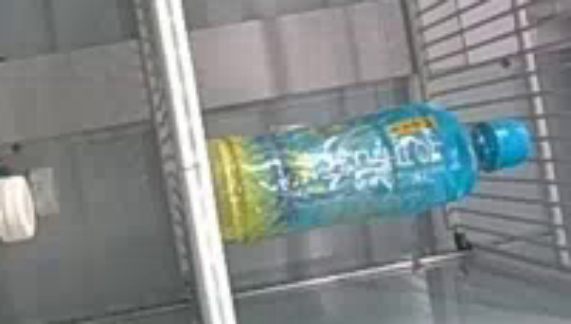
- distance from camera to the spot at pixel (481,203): 674 mm
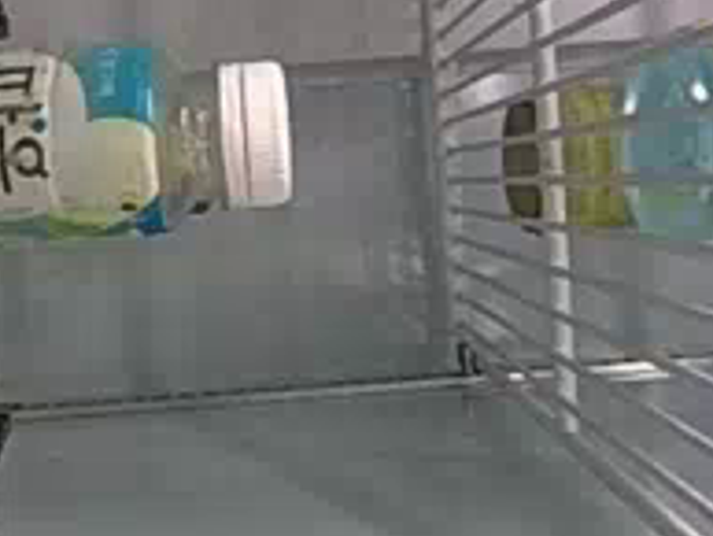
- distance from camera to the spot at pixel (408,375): 505 mm
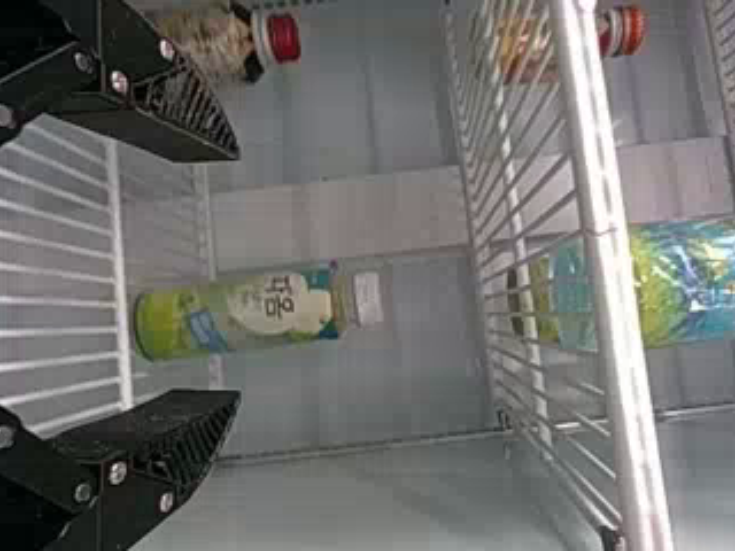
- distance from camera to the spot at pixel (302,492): 377 mm
